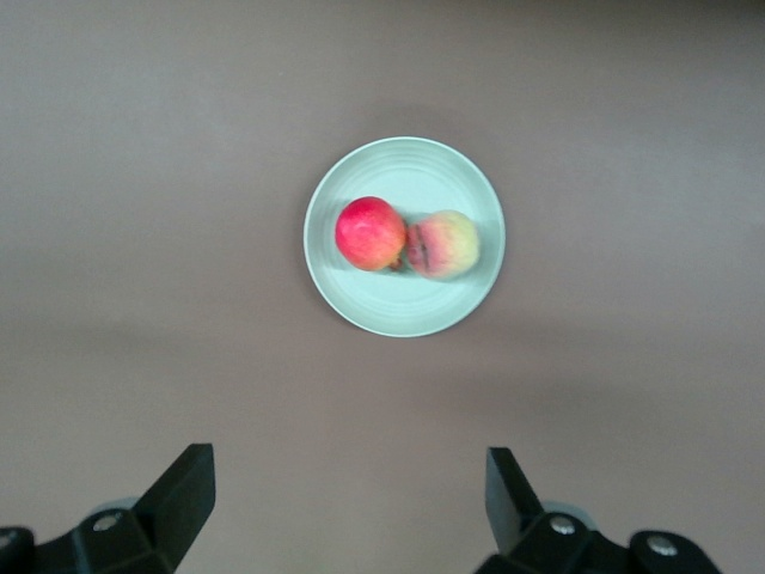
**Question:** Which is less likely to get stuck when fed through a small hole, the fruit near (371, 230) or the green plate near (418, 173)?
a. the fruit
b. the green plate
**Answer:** a

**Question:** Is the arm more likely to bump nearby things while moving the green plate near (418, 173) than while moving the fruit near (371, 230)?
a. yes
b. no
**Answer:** a

